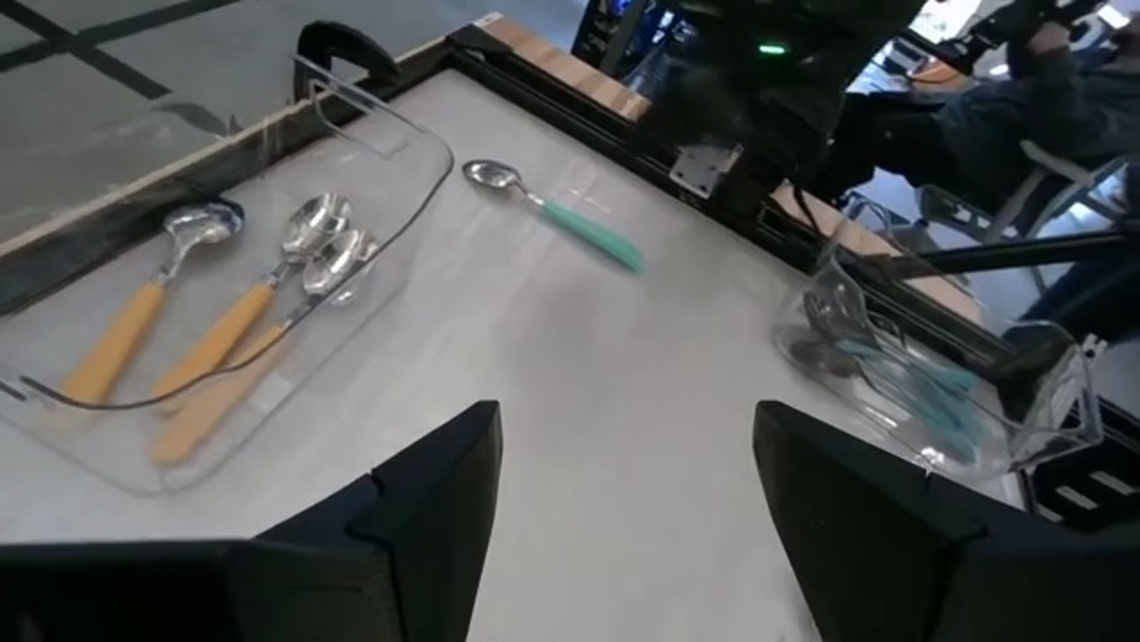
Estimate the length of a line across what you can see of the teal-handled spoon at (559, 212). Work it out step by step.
Real span ≈ 19.5 cm
Edge pixels: (470, 162), (644, 260)
Apparent span = sqrt((644 - 470)^2 + (260 - 162)^2) = 200 px
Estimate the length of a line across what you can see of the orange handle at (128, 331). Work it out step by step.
Real span ≈ 8.0 cm
Edge pixels: (78, 399), (162, 287)
Apparent span = sqrt((162 - 78)^2 + (399 - 287)^2) = 140 px
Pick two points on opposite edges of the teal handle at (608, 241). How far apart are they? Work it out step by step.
Real span ≈ 11.1 cm
Edge pixels: (546, 203), (643, 263)
Apparent span = sqrt((643 - 546)^2 + (263 - 203)^2) = 114 px
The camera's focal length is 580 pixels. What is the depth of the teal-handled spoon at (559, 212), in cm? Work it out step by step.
Distance = focal length * real span / apparent span = 580 * 19.5 / 200 = 56.5 cm
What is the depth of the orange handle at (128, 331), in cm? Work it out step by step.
Distance = focal length * real span / apparent span = 580 * 8.0 / 140 = 33.1 cm
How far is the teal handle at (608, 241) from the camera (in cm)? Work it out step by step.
Distance = focal length * real span / apparent span = 580 * 11.1 / 114 = 56.5 cm
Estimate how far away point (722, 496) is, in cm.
42.6
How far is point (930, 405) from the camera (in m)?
0.578
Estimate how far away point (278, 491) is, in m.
0.322
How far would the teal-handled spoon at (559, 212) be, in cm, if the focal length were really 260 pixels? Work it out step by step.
Distance = focal length * real span / apparent span = 260 * 19.5 / 200 = 25.4 cm
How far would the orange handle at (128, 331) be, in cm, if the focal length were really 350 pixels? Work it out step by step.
Distance = focal length * real span / apparent span = 350 * 8.0 / 140 = 20.0 cm
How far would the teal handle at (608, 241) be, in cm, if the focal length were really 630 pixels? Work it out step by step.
Distance = focal length * real span / apparent span = 630 * 11.1 / 114 = 61.3 cm
